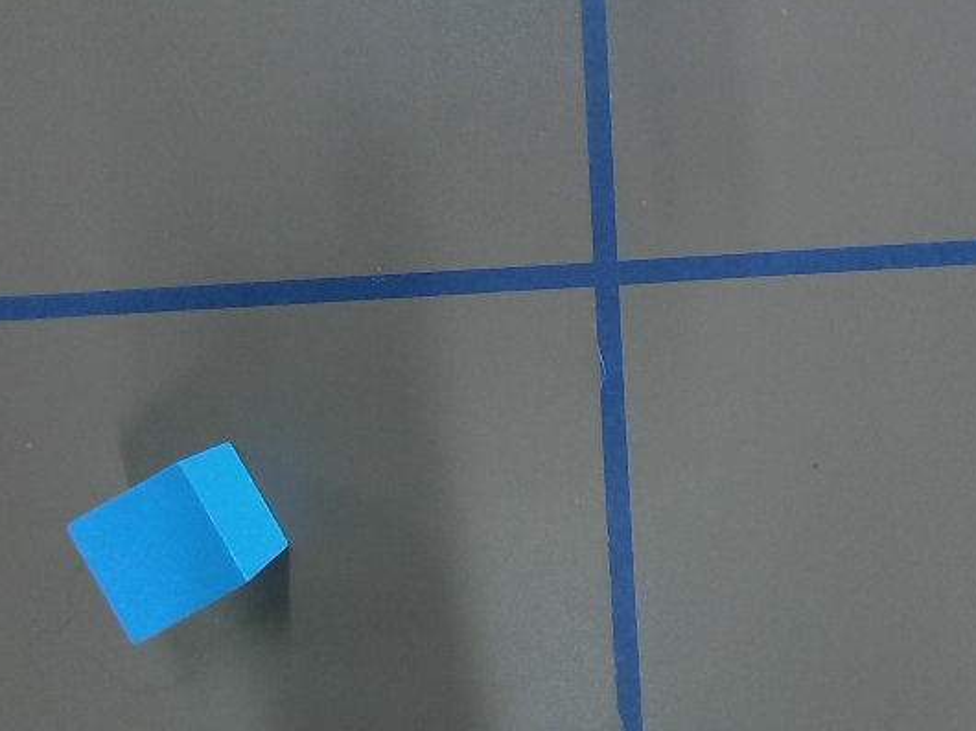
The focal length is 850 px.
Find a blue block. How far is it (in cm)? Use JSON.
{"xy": [185, 536], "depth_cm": 30.1}
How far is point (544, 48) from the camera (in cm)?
35.2
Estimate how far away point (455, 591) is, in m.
0.35
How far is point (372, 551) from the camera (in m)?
0.35
